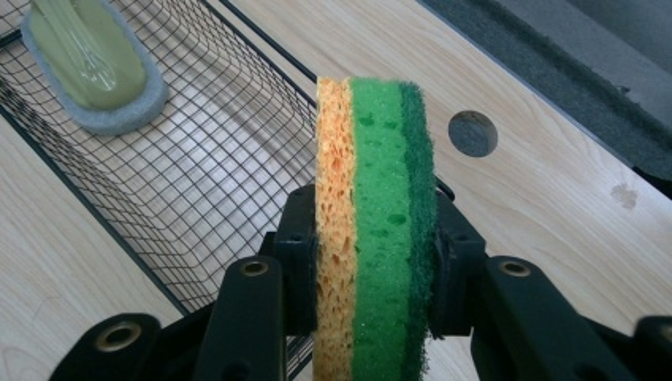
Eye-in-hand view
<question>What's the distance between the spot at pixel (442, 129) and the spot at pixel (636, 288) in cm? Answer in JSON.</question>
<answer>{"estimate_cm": 21.6}</answer>
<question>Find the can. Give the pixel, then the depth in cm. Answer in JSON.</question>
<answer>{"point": null, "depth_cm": null}</answer>
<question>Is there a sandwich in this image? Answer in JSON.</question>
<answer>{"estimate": false}</answer>
